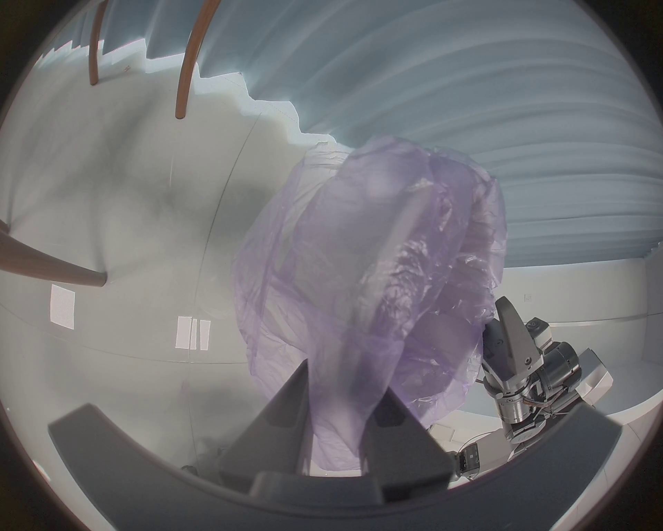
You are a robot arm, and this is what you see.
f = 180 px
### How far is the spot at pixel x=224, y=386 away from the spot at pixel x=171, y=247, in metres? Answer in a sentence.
A string stretched from the spot at pixel x=224, y=386 to the spot at pixel x=171, y=247 would measure 0.350 metres.

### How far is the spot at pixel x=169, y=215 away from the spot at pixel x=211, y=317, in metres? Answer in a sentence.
A string stretched from the spot at pixel x=169, y=215 to the spot at pixel x=211, y=317 would measure 0.249 metres.

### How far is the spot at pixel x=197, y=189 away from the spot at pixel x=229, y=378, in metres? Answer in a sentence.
A string stretched from the spot at pixel x=197, y=189 to the spot at pixel x=229, y=378 would measure 0.466 metres.

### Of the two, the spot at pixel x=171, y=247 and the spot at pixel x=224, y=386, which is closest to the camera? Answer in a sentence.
Of the spot at pixel x=171, y=247 and the spot at pixel x=224, y=386, nearest the camera position is the spot at pixel x=171, y=247.

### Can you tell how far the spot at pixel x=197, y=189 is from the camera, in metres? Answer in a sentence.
The depth at the spot at pixel x=197, y=189 is 0.345 metres.

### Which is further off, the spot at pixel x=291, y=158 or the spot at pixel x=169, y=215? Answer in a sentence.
Seen from the camera, of the spot at pixel x=291, y=158 and the spot at pixel x=169, y=215 the further one is the spot at pixel x=291, y=158.

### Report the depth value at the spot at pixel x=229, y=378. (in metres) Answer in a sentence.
The spot at pixel x=229, y=378 lies at roughly 0.364 metres from the camera.

